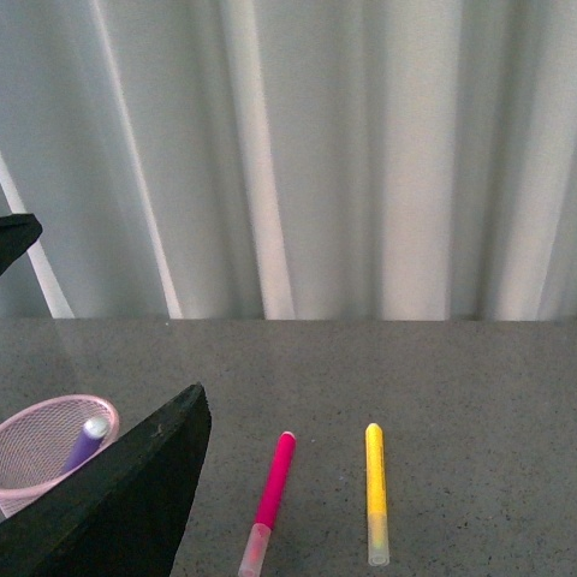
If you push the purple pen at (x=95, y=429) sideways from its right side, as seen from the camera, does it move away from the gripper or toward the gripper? away from the gripper
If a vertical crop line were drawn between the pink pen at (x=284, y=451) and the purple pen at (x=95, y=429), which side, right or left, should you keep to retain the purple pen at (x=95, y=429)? left
